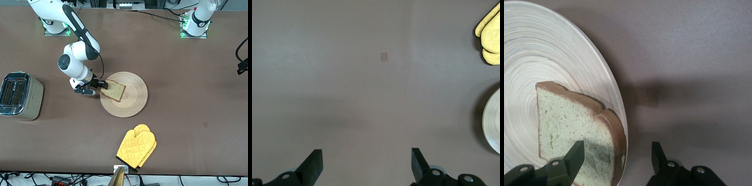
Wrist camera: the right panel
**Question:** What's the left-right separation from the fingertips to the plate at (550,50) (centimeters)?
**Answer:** Left 8.9 centimeters.

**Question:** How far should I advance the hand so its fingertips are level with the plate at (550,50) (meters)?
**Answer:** ~0.040 meters.

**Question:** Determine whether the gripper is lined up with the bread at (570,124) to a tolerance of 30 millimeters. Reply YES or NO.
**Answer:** NO.

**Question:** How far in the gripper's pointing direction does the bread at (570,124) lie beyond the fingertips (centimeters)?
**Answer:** ~1.1 centimeters.

